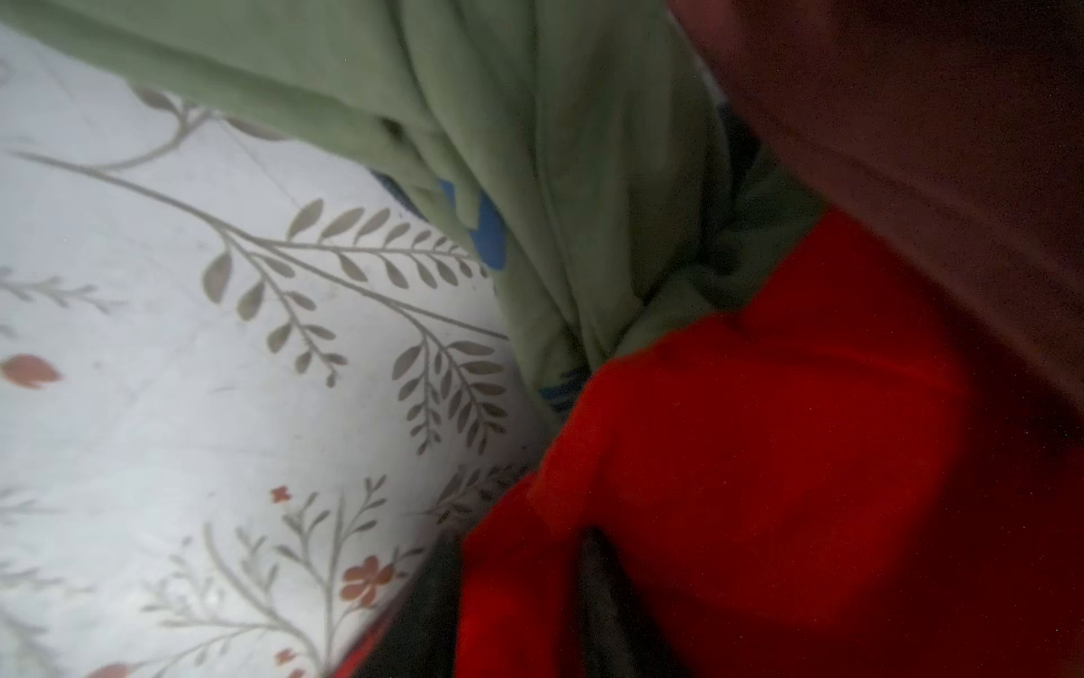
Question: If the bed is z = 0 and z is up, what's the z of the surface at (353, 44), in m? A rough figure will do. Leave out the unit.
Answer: 0.04

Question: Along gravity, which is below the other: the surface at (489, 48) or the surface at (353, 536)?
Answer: surface at (353, 536)

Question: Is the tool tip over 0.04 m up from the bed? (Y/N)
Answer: N

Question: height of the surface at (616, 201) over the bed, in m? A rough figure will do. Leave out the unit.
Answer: 0.04

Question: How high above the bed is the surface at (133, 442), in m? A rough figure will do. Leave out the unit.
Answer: 0.00

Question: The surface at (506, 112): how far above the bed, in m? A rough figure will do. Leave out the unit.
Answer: 0.03

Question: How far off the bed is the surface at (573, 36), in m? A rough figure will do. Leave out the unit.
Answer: 0.04

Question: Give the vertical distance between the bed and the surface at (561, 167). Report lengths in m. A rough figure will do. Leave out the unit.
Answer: 0.04

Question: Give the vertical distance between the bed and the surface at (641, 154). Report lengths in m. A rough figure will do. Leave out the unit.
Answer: 0.04

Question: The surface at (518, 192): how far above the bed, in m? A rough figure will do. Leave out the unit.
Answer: 0.03

